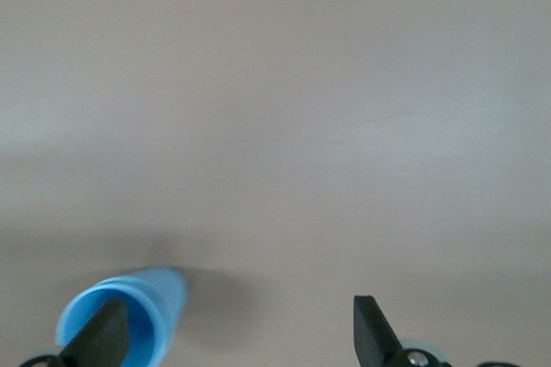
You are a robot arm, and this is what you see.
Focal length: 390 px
Measured sideways from the fingers, the position of the blue cup at [152, 292] is 84 millimeters left.
To be level with the blue cup at [152, 292], the gripper must still advance 154 millimeters.
